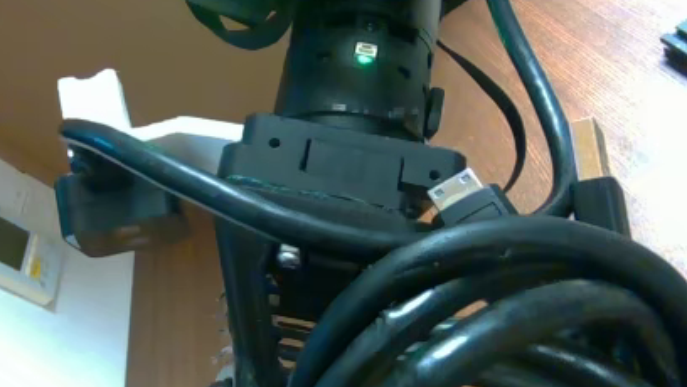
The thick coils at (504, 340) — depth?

around 74 mm

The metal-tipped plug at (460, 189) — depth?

around 149 mm

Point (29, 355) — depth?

around 637 mm

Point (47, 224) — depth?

around 787 mm

